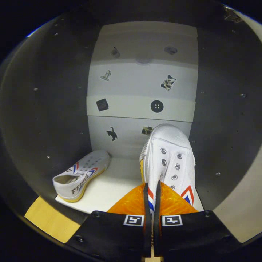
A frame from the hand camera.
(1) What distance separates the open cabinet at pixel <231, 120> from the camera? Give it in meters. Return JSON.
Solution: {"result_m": 0.152}
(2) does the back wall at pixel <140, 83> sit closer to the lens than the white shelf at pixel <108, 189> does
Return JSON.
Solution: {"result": false}
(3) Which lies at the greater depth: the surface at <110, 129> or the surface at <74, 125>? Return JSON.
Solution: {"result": "surface at <110, 129>"}
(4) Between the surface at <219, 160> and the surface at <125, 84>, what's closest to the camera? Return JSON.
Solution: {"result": "surface at <219, 160>"}
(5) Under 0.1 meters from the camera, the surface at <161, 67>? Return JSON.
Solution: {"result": false}
